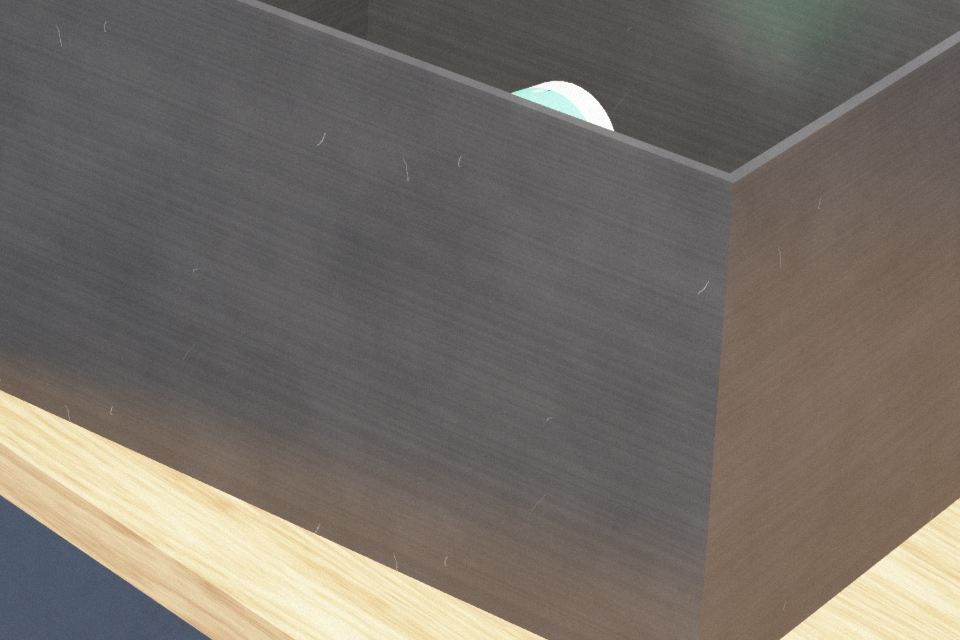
depth reading for the surface at (208, 415) ... 1.52 metres.
farther from viewpoint the surface at (135, 618) vs the surface at (701, 43) ... The surface at (135, 618).
the surface at (557, 580) / the surface at (701, 43) distance ... 0.34 metres.
